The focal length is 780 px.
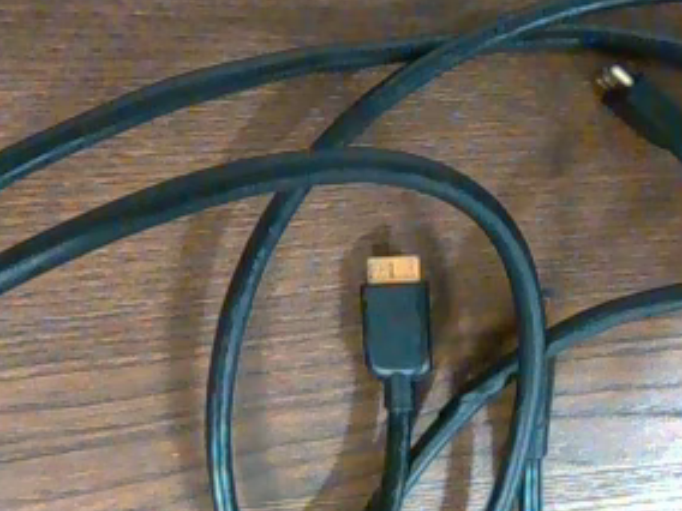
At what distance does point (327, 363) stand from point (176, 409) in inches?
1.41

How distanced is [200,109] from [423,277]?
0.064 m

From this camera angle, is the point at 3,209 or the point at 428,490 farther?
the point at 428,490

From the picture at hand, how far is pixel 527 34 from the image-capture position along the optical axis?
0.181m

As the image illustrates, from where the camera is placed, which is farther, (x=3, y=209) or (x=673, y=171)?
(x=673, y=171)

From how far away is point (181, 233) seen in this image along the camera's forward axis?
17.2 centimetres

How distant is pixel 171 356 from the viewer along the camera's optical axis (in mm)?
173

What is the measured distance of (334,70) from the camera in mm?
173

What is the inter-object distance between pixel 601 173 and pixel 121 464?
0.134 m

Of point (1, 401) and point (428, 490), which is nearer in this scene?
point (1, 401)

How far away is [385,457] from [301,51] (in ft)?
0.306

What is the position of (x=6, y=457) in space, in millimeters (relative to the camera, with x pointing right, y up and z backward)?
(-72, -43, -165)

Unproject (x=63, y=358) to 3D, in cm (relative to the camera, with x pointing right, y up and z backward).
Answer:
(-6.0, -2.2, -16.7)

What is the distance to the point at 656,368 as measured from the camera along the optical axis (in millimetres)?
202

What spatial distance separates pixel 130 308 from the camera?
170 millimetres

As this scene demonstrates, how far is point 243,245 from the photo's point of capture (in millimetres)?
175

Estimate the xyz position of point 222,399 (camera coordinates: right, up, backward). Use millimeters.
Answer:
(-26, -31, -169)

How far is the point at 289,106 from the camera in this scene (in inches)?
6.91

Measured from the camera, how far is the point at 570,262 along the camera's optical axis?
19.4cm

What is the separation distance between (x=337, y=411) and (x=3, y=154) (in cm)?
9.1

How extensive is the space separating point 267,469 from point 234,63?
0.091 metres
